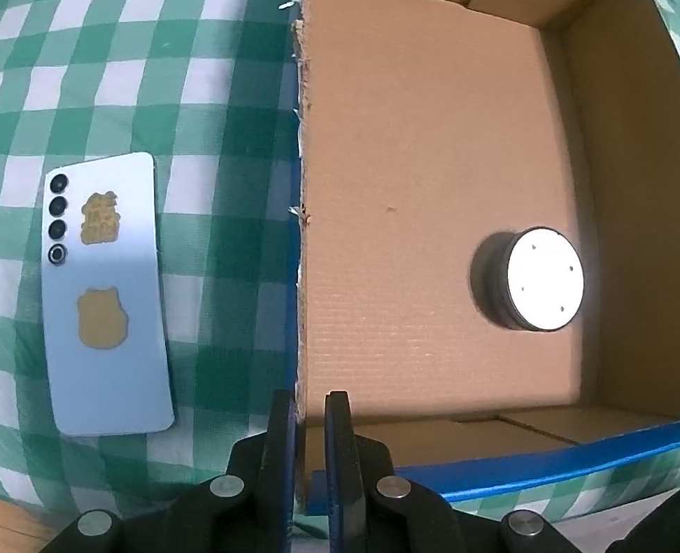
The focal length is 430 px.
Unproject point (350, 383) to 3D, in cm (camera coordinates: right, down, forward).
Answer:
(0.6, 5.8, 23.2)

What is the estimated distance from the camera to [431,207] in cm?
25.3

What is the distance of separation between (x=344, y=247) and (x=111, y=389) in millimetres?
153

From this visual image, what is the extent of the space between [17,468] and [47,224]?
0.158 metres

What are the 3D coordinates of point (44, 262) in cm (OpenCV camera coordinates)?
(-17.2, -1.0, 21.0)

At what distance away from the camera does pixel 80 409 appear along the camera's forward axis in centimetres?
20.3

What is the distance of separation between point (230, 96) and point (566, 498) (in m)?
0.361

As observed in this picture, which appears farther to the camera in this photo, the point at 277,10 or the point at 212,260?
the point at 277,10

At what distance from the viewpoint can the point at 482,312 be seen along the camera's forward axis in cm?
25.1

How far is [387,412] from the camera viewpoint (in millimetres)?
235

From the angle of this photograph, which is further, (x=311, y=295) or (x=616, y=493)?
(x=616, y=493)

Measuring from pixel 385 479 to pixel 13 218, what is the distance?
0.857 feet

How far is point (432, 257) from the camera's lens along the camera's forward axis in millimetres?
250

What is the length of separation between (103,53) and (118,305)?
17.5cm

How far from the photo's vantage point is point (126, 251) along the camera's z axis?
220mm

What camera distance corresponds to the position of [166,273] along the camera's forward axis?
225 millimetres

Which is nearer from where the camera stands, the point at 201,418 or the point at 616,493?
the point at 201,418

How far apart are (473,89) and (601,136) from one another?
10.2 centimetres

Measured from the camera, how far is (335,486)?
0.083 meters

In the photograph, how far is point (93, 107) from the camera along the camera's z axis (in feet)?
0.751

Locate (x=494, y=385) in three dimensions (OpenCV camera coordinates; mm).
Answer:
(96, 66, 248)
